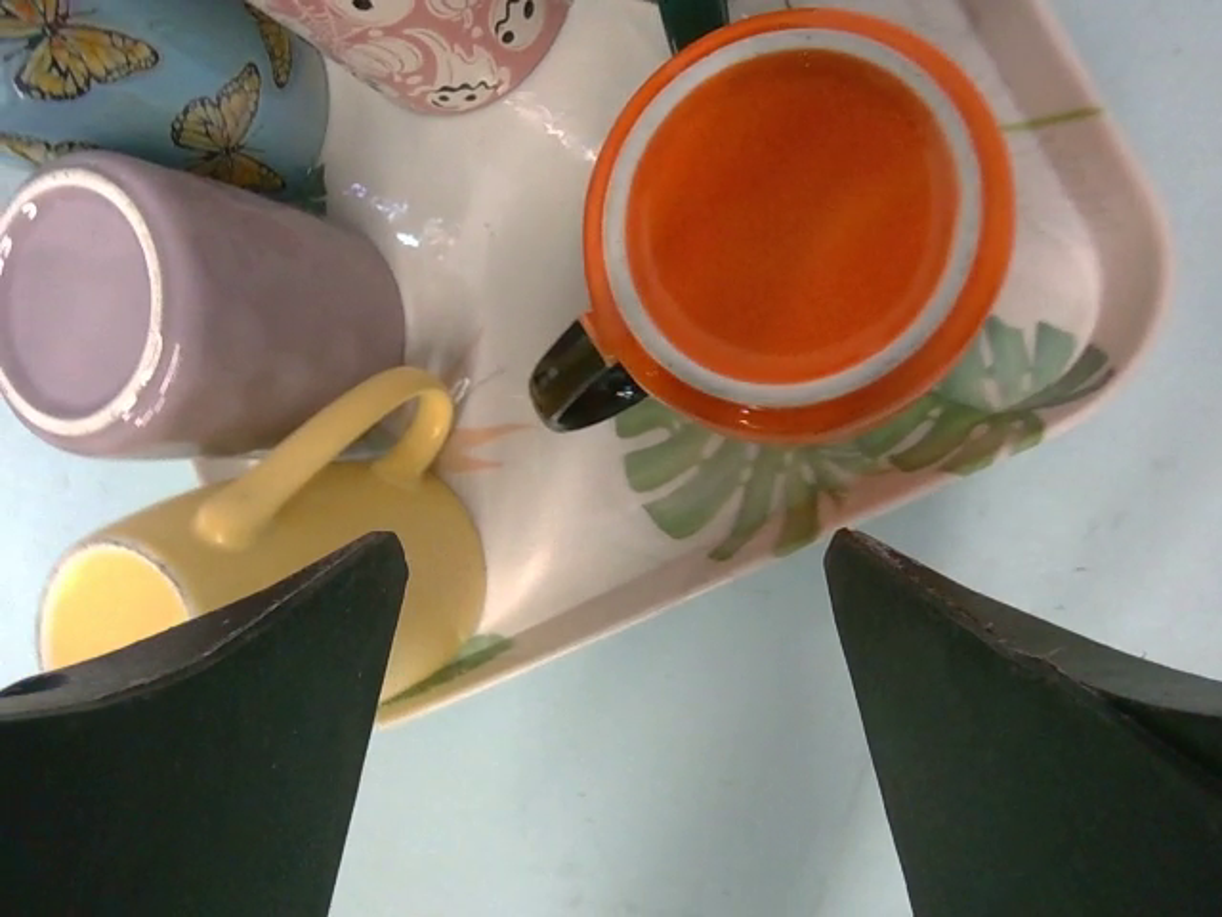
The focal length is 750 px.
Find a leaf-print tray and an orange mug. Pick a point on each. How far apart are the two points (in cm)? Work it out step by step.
Leaf-print tray: at (613, 520), depth: about 24.1 cm
Orange mug: at (799, 201), depth: about 14.0 cm
Gap across the image: about 7.6 cm
Depth gap = 24.1 - 14.0 = 10.1 cm
Straight-line distance = sqrt(gap across the image^2 + depth gap^2) = sqrt(7.6^2 + 10.1^2) = 12.6 cm
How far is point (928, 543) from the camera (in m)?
0.21
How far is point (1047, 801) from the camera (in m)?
0.08
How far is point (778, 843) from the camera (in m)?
0.23
